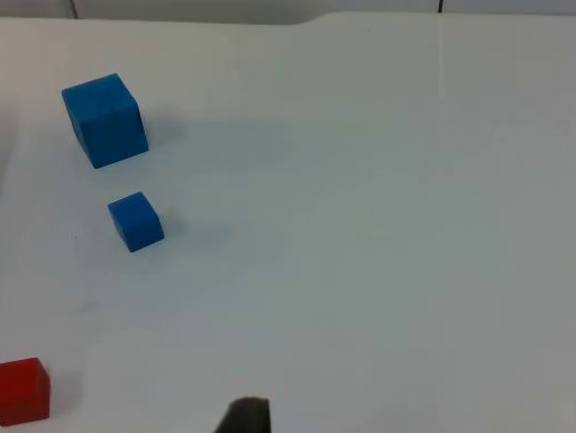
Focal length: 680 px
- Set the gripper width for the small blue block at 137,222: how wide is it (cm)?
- 3.2 centimeters
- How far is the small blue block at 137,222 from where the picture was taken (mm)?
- 507 millimeters
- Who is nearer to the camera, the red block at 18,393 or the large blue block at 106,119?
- The red block
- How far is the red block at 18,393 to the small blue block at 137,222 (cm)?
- 15.1 centimeters
